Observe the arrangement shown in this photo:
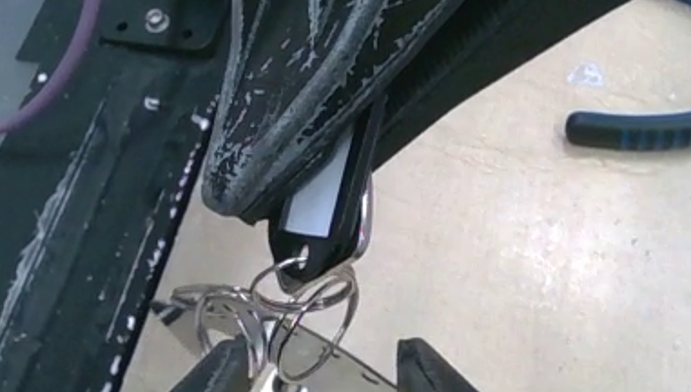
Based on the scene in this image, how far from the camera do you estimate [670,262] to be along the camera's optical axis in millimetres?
340

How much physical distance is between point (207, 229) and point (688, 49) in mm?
252

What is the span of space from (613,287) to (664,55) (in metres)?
0.127

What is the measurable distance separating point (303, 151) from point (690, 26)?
1.101ft

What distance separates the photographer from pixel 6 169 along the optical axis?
408 millimetres

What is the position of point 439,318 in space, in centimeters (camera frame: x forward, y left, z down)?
(34.4, -4.1, 5.3)

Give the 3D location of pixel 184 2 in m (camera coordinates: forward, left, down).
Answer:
(0.439, 0.091, -0.108)

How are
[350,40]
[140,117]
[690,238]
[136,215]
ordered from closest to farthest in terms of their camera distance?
[350,40] → [690,238] → [136,215] → [140,117]

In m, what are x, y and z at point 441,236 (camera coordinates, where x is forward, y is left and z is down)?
(0.362, -0.044, 0.019)

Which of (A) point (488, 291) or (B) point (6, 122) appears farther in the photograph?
(B) point (6, 122)

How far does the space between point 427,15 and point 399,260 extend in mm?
260

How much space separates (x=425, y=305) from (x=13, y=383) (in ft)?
0.622

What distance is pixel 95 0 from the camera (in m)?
0.404

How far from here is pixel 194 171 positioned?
1.303ft

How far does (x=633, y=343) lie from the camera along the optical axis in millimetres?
326

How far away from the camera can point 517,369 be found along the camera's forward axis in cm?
32.8

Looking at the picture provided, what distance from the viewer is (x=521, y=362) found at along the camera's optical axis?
33.0cm

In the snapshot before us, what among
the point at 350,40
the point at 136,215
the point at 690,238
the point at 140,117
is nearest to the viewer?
the point at 350,40

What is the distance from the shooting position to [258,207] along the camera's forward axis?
0.428 feet

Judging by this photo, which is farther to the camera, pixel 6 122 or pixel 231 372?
pixel 6 122

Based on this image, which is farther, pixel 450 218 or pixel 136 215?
pixel 136 215

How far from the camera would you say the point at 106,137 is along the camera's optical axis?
16.17 inches

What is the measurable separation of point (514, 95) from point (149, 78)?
0.193m
